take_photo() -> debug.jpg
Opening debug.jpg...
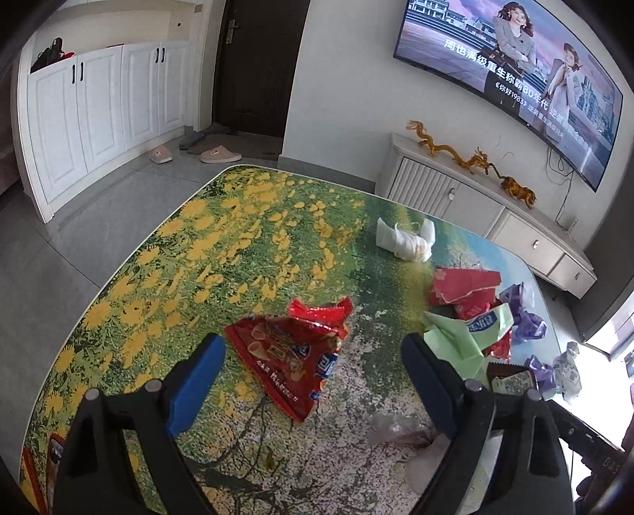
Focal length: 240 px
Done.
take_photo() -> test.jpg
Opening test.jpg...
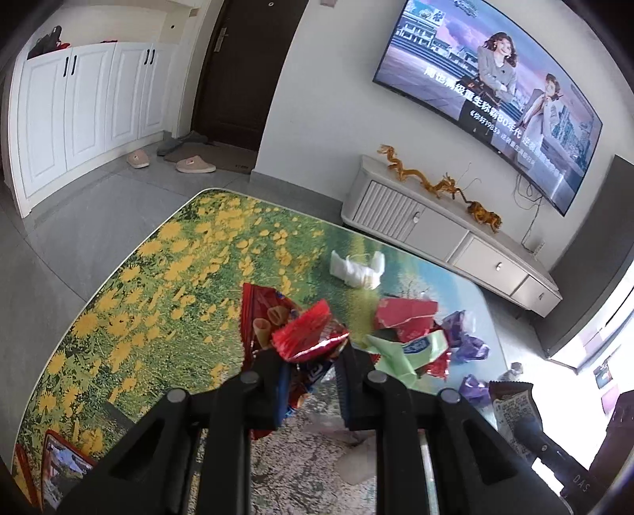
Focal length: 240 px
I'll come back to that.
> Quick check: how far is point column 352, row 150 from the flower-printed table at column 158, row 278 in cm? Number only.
123
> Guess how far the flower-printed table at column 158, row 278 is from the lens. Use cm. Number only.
23
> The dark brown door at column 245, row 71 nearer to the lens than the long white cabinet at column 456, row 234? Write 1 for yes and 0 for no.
0
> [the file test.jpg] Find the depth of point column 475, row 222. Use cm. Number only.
109
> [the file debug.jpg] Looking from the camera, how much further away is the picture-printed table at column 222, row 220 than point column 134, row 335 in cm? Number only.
11
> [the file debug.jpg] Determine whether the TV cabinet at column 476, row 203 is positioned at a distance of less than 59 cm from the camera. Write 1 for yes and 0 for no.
0
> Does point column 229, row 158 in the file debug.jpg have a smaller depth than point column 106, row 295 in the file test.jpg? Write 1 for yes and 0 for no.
0
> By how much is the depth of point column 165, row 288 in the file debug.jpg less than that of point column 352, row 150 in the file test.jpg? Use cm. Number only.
102
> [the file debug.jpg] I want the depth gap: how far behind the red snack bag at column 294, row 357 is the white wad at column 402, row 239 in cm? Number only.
10
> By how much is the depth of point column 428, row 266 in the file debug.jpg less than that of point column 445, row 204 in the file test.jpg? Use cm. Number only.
80
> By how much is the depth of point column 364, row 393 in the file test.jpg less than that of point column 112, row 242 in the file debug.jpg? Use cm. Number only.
72
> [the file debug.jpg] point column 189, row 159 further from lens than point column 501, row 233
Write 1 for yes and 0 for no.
1
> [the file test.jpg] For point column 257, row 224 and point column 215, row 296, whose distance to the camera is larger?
point column 257, row 224
